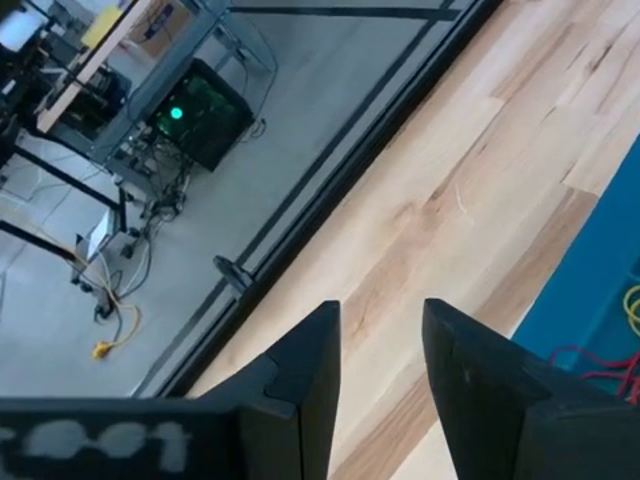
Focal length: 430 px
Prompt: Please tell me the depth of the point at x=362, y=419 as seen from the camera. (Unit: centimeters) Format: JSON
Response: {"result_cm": 31.1}

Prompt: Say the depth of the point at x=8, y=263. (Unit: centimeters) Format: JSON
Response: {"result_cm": 439.1}

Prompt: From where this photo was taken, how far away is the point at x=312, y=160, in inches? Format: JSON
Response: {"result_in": 85.1}

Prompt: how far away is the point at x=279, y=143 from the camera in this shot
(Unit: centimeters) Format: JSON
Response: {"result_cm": 245.5}

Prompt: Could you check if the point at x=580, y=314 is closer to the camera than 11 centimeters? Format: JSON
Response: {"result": false}

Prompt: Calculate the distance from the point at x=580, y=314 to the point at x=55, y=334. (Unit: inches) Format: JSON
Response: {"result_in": 135.5}

